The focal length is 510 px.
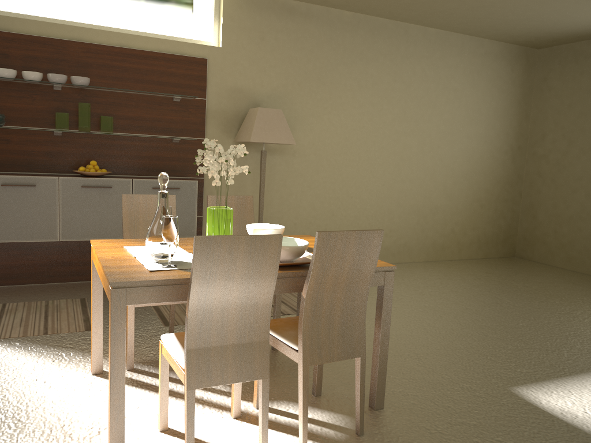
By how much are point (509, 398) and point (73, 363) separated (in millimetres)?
2612

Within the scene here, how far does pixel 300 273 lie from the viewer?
7.94 feet

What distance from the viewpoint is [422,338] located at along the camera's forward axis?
12.8ft

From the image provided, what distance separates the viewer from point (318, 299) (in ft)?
7.58

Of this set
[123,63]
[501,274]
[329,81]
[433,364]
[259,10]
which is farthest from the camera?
[501,274]

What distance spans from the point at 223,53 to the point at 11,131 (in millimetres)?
2150

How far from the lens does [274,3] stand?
17.9 feet

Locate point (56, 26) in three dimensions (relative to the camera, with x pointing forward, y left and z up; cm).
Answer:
(461, 215, 176)

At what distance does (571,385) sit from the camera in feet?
10.5

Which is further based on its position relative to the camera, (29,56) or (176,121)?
(176,121)

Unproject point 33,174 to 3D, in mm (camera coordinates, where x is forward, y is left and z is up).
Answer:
(4560, 2337, 419)

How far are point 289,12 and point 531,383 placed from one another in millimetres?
4321

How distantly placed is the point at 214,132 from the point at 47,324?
2531mm

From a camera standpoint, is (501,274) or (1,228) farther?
(501,274)

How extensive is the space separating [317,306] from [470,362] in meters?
1.69

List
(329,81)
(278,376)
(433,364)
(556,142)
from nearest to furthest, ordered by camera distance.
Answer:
(278,376) < (433,364) < (329,81) < (556,142)

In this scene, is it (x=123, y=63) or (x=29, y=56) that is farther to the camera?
(x=123, y=63)

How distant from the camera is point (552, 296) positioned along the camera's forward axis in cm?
538

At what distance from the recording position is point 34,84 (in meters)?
4.57

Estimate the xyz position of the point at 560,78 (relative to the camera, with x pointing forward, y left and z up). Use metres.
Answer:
(6.93, -3.58, 1.94)

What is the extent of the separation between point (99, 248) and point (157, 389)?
2.79ft

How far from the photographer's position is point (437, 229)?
689 centimetres

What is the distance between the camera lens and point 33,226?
4.41 meters
